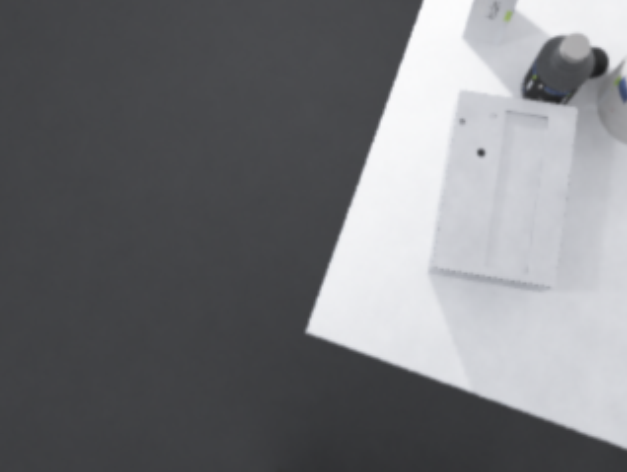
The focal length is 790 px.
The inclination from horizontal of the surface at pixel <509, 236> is 0 deg.
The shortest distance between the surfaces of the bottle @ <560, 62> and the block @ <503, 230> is 0.4 inches.
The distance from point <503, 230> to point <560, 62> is 7.8 inches.
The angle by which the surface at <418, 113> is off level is 0 deg.
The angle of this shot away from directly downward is 8 deg.
